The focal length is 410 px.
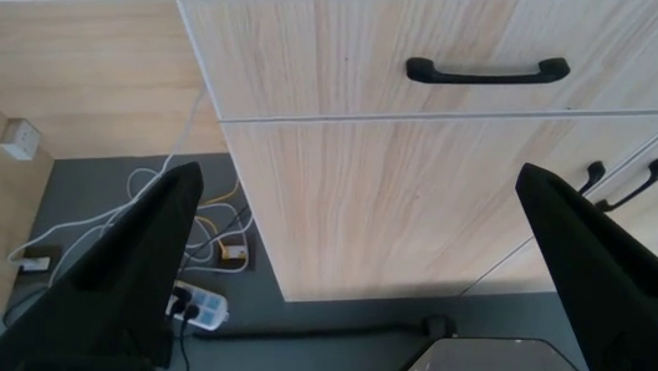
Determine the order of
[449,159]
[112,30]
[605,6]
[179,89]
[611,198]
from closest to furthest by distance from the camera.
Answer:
[605,6] → [449,159] → [611,198] → [112,30] → [179,89]

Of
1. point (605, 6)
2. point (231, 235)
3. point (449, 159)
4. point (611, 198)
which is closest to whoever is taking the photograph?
point (605, 6)

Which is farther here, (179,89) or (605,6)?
(179,89)

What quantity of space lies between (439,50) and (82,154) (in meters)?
1.132

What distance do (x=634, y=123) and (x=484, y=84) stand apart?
0.667ft

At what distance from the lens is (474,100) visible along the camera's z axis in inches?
14.35

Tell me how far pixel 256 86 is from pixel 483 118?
211 mm

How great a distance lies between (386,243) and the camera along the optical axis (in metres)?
0.665

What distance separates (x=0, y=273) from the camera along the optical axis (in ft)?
3.199

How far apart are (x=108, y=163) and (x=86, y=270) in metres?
1.199

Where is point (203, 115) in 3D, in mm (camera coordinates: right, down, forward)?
(-313, -176, 1037)

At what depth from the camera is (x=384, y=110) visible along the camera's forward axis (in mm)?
370

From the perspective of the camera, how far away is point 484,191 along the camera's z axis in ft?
1.704

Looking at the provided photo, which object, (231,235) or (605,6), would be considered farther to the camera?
(231,235)

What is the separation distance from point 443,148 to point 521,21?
0.522 ft

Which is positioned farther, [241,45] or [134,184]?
[134,184]

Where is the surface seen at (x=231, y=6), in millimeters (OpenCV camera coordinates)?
(-62, -114, 264)

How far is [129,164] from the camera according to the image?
1146mm

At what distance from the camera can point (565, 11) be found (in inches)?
11.20

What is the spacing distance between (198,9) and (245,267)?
0.846 meters

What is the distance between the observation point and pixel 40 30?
0.803 meters

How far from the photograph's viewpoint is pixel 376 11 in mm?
275

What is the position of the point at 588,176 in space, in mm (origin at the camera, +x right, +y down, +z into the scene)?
(315, -11, 498)
